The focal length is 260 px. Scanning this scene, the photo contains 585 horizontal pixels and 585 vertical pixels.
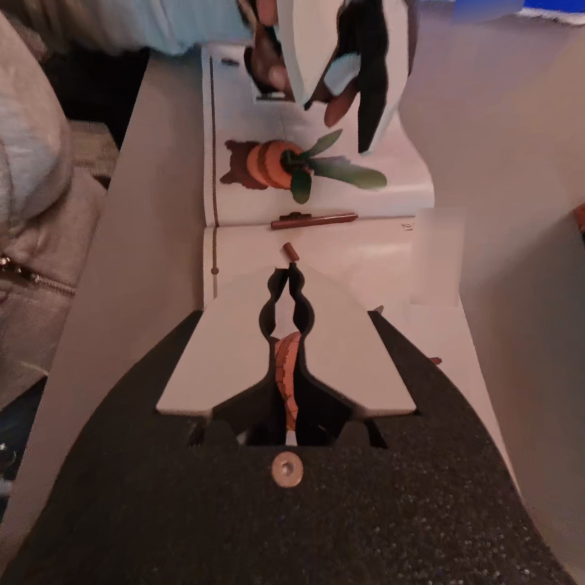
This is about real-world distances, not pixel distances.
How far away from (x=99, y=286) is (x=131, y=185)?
0.080 meters

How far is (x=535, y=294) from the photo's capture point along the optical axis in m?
0.202

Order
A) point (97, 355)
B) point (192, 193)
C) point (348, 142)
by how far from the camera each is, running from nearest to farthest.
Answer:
point (97, 355) → point (192, 193) → point (348, 142)

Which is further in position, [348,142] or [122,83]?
[122,83]

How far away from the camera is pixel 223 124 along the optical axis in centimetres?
21.8

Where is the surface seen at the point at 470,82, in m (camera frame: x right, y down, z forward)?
(0.184, -0.217, 0.271)

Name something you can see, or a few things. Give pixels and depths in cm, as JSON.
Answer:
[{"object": "short brown peg", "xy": [290, 251], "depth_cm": 18.2}, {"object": "long brown rod", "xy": [313, 220], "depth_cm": 18.9}, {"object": "booklet", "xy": [349, 262], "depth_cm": 18.9}]

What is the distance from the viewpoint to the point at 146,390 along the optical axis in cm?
6.7

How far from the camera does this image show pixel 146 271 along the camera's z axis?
0.174 metres

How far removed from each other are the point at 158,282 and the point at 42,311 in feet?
0.304

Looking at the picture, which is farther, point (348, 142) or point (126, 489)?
point (348, 142)

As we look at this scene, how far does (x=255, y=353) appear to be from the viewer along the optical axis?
0.077 metres

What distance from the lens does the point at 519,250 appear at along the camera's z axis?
21.3 cm

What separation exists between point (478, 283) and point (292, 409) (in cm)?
16.5

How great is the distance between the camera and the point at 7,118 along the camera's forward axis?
0.458 ft

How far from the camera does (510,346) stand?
187mm

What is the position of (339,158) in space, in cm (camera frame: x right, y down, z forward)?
(3.9, -11.0, 21.5)

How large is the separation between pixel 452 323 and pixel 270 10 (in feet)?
0.679
